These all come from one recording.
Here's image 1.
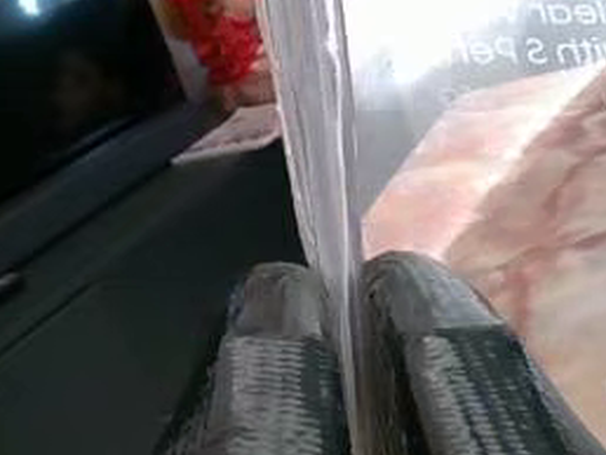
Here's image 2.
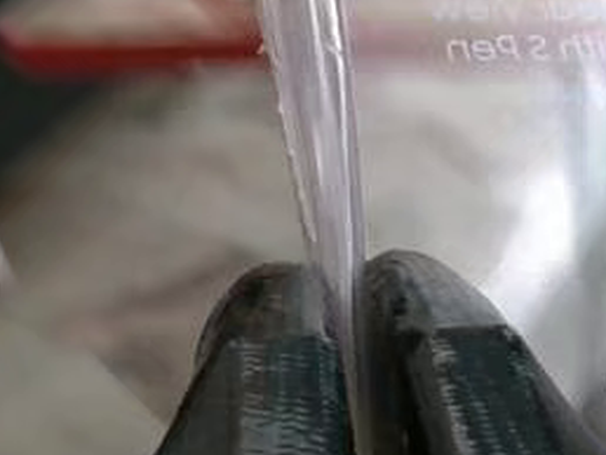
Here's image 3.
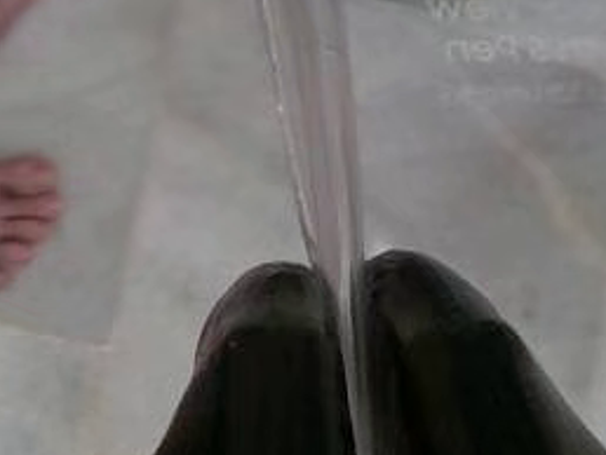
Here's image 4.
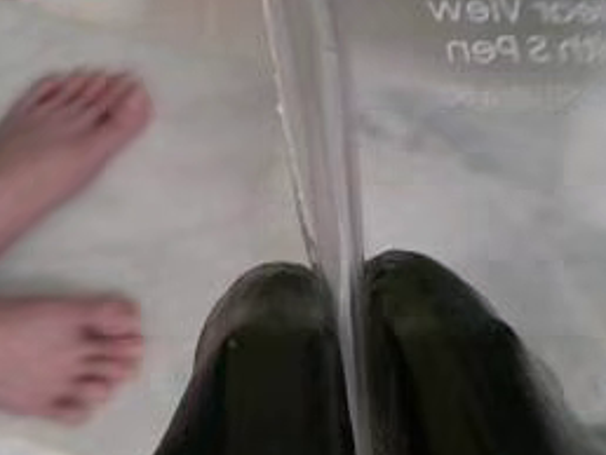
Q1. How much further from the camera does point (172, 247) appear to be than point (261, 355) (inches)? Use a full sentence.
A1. The difference in camera distance, point (172, 247) minus point (261, 355), is 25.3in.

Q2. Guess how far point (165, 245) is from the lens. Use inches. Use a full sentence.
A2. Seen from the camera, point (165, 245) lies at a depth of 28.2in.

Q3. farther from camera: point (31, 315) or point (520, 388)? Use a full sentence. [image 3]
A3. Depth comparison of point (31, 315) and point (520, 388): the farther is point (31, 315).

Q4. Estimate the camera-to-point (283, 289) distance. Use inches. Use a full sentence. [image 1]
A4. Point (283, 289) sits 3.3in from the camera.

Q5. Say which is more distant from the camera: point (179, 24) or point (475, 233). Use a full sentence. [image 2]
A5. Of point (179, 24) and point (475, 233), the more distant from the viewpoint is point (179, 24).

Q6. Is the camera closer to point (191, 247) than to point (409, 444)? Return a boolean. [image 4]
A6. false

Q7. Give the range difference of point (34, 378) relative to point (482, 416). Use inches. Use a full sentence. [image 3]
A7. Depth-wise, point (34, 378) exceeds point (482, 416) by 25.2in.

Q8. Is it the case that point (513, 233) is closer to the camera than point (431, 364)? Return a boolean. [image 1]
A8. false

